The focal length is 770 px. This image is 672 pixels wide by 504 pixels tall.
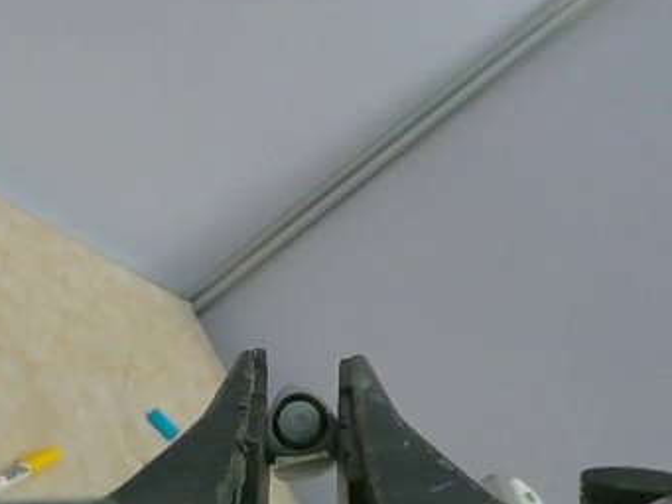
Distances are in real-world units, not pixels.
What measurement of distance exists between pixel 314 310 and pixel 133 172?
0.973 feet

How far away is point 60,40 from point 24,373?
294 millimetres

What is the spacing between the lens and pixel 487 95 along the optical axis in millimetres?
998

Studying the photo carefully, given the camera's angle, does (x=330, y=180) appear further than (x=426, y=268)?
Yes

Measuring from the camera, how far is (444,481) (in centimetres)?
8.5

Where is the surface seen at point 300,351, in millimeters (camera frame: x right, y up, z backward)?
(-46, -126, -969)

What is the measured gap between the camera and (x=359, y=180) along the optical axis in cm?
100.9

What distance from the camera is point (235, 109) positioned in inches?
32.77

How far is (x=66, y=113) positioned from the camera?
2.353ft

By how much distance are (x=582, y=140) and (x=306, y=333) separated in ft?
1.338

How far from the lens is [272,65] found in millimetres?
814

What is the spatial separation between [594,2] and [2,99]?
0.712m

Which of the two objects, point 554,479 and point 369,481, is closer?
point 369,481

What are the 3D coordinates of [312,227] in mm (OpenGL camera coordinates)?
(-32, 32, -1025)

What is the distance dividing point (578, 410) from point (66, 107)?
604 mm

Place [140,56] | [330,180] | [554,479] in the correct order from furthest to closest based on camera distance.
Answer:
[330,180], [554,479], [140,56]

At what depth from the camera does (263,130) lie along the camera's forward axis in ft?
2.888

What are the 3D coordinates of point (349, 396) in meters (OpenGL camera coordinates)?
(0.002, -0.022, -0.118)

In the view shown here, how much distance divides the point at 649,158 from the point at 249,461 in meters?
0.887

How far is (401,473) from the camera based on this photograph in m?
0.087

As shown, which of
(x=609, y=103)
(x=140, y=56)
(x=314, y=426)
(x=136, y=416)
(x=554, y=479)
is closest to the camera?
(x=314, y=426)

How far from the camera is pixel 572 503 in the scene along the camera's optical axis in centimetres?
78.8

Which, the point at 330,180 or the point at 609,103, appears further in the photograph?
the point at 330,180
